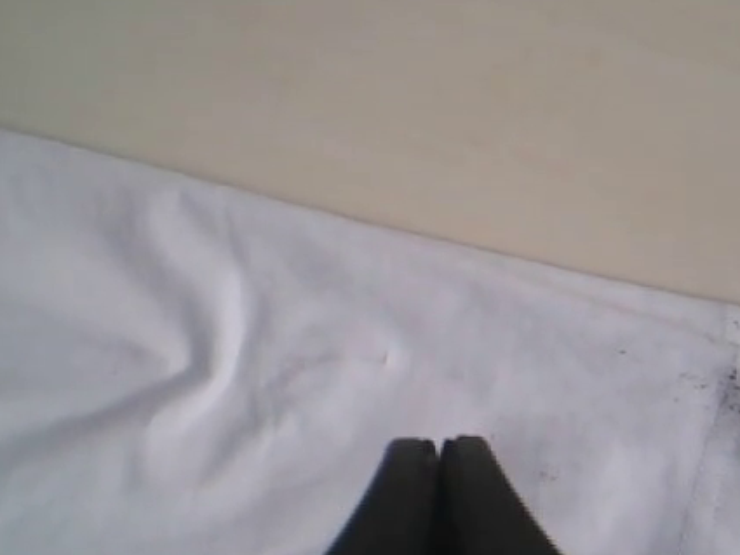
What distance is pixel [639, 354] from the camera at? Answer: About 26.7 cm.
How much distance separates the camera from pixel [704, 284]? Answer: About 27.2 cm.
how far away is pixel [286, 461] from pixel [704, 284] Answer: About 14.4 cm.
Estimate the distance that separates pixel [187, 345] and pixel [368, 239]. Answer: About 6.6 cm.
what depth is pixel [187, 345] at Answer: About 27.6 cm.
